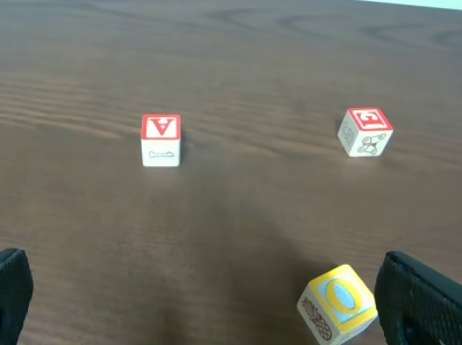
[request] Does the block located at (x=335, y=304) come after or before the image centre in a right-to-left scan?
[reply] before
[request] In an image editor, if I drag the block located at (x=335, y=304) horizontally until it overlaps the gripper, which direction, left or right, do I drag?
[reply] left
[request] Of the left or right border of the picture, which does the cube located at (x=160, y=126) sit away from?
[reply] right
